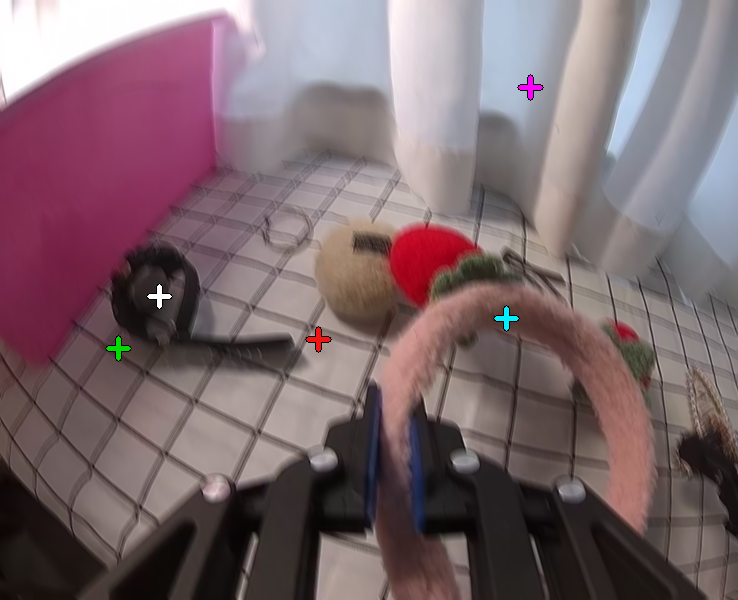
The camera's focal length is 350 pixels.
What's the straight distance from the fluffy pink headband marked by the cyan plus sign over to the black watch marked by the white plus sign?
I'd say 22.9 cm.
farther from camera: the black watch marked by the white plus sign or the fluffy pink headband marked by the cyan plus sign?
The black watch, I'd say.
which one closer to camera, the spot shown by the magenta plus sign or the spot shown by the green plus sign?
Pretty sure it's the spot shown by the green plus sign.
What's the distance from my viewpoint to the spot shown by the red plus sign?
Somewhere near 21.9 cm.
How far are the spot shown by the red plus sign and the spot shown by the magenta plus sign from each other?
They're about 28.6 cm apart.
